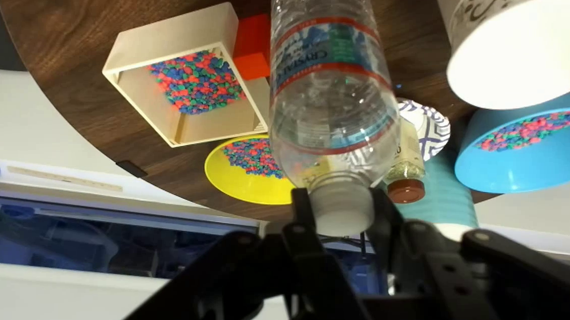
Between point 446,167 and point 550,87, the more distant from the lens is point 446,167.
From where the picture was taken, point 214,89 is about 44.5 centimeters away.
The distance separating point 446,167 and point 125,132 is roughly 46.3 centimeters.
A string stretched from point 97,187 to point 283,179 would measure 71.9 centimeters.
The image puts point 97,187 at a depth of 105.8 centimeters.
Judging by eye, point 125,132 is 54.1 centimeters from the camera.
